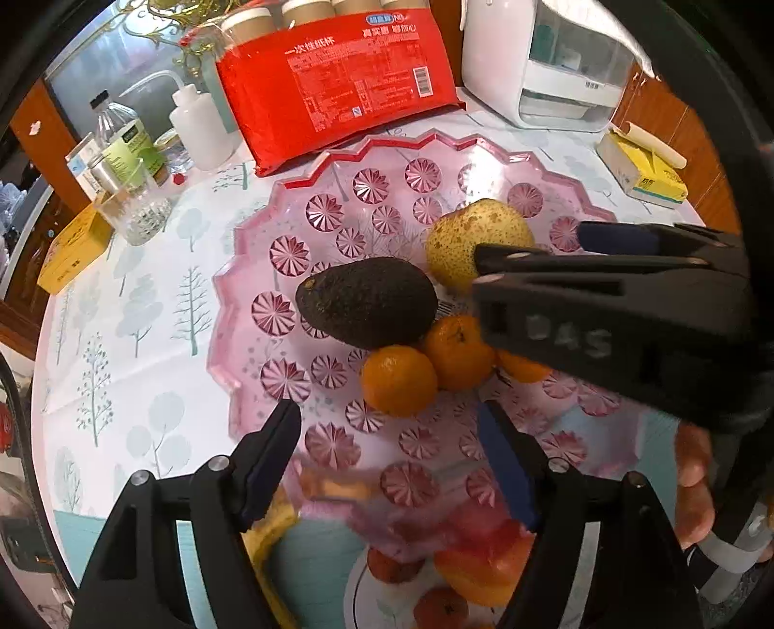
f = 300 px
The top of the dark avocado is 6 centimeters above the table.
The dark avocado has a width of 5 centimeters.
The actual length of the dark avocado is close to 8 centimeters.
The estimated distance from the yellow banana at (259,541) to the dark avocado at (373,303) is 15 centimeters.
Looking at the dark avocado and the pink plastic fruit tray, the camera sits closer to the pink plastic fruit tray.
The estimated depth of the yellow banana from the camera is 13 centimeters.
